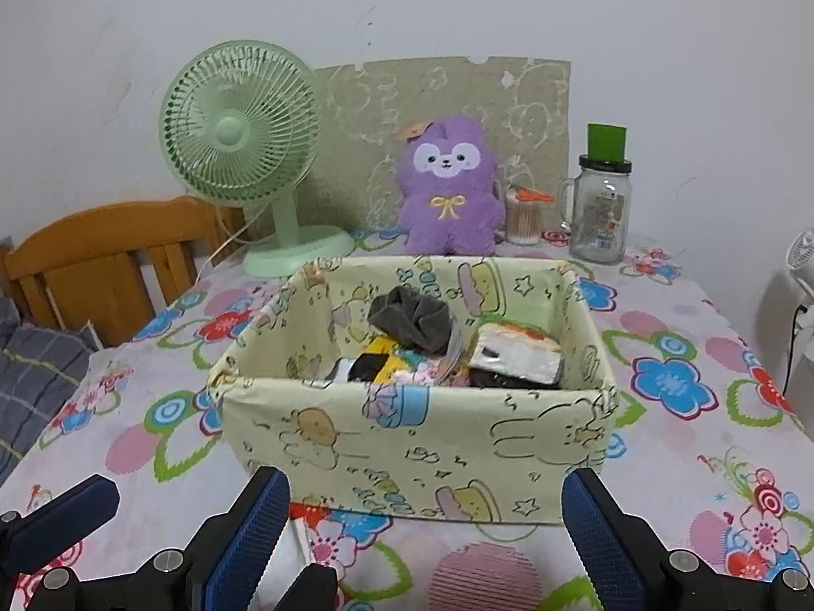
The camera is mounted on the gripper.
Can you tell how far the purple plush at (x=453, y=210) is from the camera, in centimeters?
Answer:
Around 52.4 cm
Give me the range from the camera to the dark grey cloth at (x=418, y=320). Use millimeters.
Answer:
Around 262 mm
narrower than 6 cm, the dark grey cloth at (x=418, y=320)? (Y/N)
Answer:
Y
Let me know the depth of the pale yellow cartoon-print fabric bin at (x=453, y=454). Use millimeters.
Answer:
Around 192 mm
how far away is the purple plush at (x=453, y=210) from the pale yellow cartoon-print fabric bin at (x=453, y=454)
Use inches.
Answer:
Around 16.1 in
